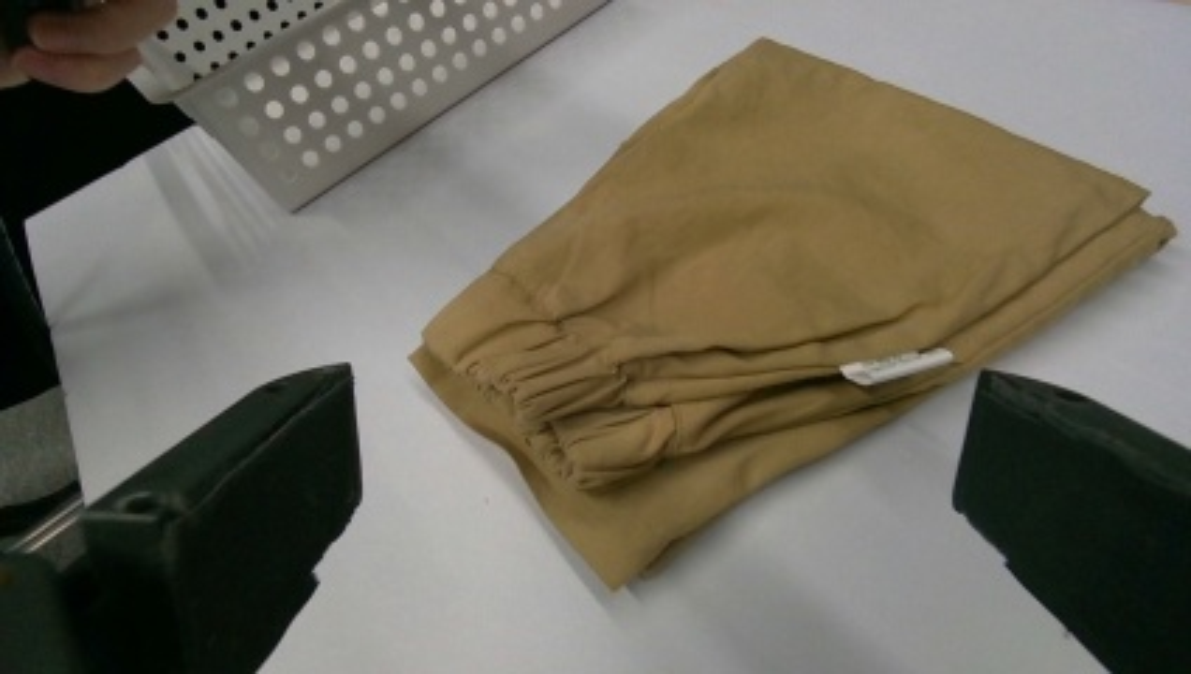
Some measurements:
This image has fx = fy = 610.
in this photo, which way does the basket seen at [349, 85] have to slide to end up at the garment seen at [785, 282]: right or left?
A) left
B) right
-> B
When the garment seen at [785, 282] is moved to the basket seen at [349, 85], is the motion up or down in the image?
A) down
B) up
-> B
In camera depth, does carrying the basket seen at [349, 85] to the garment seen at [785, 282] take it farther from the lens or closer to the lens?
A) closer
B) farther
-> A
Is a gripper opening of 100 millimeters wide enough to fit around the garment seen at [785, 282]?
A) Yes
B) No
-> B
